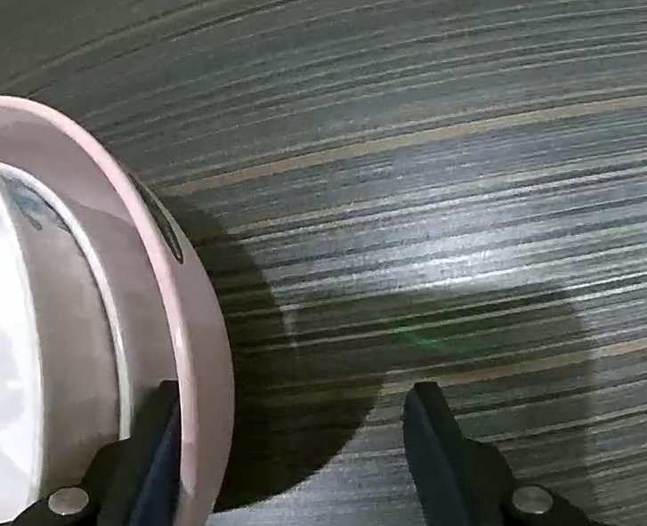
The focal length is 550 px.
Which is farther from the spot the photo was taken from, the pink bowl located at column 202, row 354 or the surface at column 187, row 116? Answer in a sentence.
The surface at column 187, row 116 lies farther out.
Which is farther from the spot the photo was taken from, the surface at column 453, row 27 or the surface at column 36, row 232? Answer in a sentence.
The surface at column 453, row 27 lies farther out.
From the camera, how far is the surface at column 624, row 360? Tell me briefly.
Somewhere near 14.9 centimeters.
Where along the depth axis is the surface at column 519, row 265, counting from the camera? Tell me briefly.
About 15.9 centimeters from the camera.
The surface at column 623, row 283 — depth? Answer in a sentence.
The surface at column 623, row 283 sits about 15.1 centimeters away.
Tell me the distance from the camera to the surface at column 376, row 100. Answer in a sentence.
The depth is 17.4 centimeters.
How far do you reckon the pink bowl located at column 202, row 354 is from the surface at column 187, row 116? Tell me briefly.
Around 11.1 centimeters, point to point.
